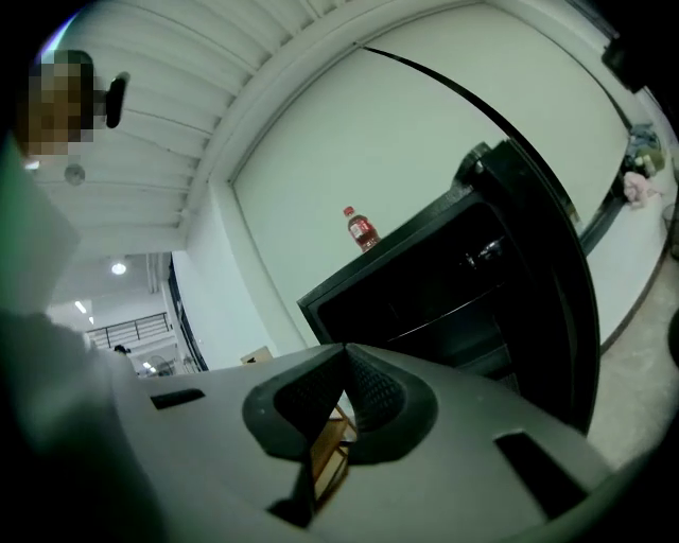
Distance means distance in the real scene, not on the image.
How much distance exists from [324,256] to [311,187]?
1.444 feet

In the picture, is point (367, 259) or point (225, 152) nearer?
point (367, 259)

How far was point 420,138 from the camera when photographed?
0.62m

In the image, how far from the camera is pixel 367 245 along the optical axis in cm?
39.8

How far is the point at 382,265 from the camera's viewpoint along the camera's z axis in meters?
0.22

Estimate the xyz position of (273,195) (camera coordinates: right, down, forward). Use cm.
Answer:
(-51.5, -53.9, 108.0)

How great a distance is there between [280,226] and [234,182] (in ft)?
3.01

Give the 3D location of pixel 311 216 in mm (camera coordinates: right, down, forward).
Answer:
(-189, -311, 939)

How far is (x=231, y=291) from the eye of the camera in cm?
113.5

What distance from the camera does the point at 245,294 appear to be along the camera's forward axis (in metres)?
1.02

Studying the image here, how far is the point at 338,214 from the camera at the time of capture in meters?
0.85

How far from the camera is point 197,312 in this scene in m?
1.72

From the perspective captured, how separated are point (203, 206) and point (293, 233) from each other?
1.33 meters

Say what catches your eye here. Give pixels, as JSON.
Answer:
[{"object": "thin shelf", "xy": [457, 308]}]

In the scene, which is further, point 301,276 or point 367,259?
point 301,276

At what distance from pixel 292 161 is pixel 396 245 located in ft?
3.70

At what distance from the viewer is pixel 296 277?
3.393ft

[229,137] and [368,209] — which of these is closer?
[368,209]
